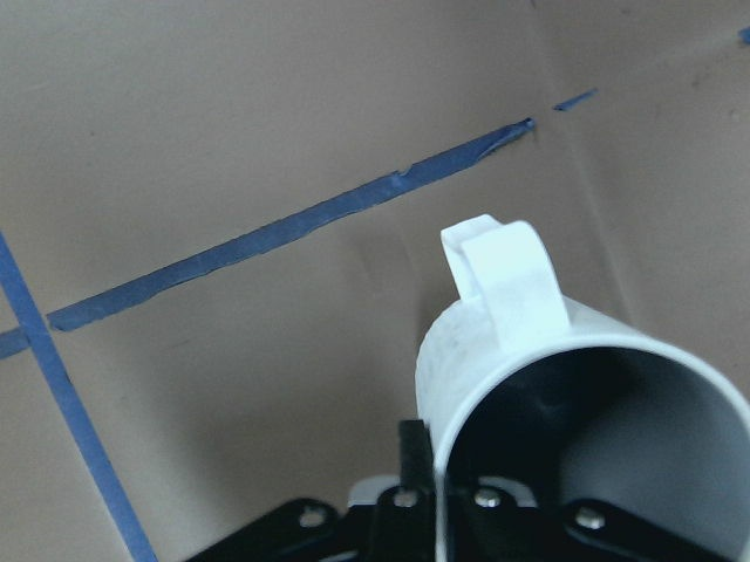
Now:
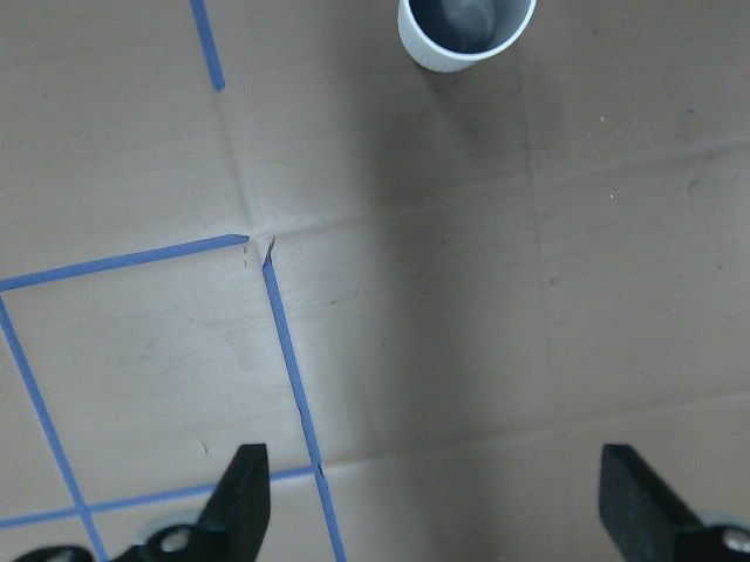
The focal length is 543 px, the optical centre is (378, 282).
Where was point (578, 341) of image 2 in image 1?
out of view
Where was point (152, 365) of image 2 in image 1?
out of view
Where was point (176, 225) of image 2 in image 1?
out of view
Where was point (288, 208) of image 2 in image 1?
out of view
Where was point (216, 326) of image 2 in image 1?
out of view
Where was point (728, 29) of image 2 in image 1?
out of view
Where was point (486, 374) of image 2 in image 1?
out of view
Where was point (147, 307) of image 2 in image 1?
out of view
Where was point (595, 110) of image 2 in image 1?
out of view
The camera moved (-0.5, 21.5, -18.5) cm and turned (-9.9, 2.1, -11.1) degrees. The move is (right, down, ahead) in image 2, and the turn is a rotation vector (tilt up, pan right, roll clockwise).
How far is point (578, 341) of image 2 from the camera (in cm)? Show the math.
Match in image 1: out of view, so can't triangulate
Depth by eye ≈ 49.7 cm
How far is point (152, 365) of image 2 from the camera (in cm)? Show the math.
Match in image 1: out of view, so can't triangulate
Depth by eye ≈ 49.6 cm
